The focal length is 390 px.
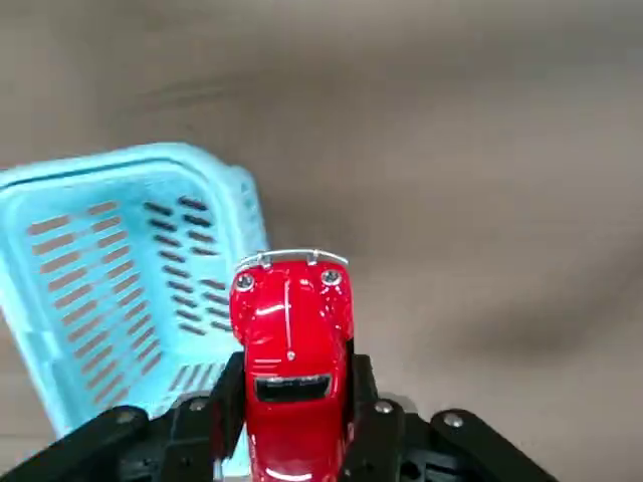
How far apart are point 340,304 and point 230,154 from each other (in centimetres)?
36.9

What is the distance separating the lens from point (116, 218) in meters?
0.468

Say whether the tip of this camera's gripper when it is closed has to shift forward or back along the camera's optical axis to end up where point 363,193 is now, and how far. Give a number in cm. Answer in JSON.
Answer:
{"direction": "forward", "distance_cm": 30.9}

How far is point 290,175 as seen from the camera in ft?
1.527

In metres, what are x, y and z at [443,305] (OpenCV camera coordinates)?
(0.155, 0.076, 0.500)

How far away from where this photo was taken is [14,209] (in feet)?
1.098

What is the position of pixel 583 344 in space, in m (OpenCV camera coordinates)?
(0.337, 0.128, 0.500)

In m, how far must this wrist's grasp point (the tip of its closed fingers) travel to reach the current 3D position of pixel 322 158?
0.338

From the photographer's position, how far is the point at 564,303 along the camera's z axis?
48.5 centimetres

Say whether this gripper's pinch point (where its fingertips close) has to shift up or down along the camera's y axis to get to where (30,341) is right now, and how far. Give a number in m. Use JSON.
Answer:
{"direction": "down", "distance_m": 0.038}

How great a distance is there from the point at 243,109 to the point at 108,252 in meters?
0.229

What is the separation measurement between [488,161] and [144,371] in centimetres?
49.5

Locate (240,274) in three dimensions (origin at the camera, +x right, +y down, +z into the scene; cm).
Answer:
(-3.0, 1.0, 14.3)

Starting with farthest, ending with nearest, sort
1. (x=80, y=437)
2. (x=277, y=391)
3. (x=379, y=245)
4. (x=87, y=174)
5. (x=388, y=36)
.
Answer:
1. (x=379, y=245)
2. (x=388, y=36)
3. (x=87, y=174)
4. (x=277, y=391)
5. (x=80, y=437)

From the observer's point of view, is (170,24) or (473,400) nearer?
(170,24)

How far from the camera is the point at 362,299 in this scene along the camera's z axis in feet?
1.665

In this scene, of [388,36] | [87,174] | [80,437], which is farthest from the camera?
[388,36]

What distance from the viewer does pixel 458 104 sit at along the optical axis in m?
0.426

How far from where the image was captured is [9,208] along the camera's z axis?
328 millimetres

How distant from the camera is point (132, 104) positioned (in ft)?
1.500

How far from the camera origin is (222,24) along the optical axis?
0.422m

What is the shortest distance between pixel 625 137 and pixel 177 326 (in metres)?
0.594

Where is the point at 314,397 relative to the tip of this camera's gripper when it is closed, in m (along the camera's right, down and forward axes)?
(0.006, -0.001, -0.027)

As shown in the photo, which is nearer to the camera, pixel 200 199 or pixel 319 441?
pixel 319 441

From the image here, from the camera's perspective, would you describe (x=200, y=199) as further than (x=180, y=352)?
No

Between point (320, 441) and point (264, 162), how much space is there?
0.377m

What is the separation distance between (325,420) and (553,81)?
0.439m
